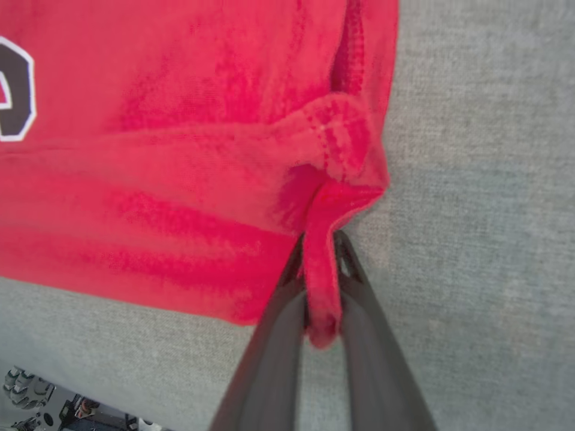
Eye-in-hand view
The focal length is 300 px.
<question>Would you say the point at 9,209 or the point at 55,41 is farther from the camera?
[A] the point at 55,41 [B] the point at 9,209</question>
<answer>[B] the point at 9,209</answer>
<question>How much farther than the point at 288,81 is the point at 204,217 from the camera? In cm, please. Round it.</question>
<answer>2 centimeters</answer>
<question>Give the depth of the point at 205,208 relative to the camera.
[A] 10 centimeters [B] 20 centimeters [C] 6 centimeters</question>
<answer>[A] 10 centimeters</answer>
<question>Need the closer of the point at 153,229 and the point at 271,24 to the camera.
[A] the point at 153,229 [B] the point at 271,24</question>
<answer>[B] the point at 271,24</answer>
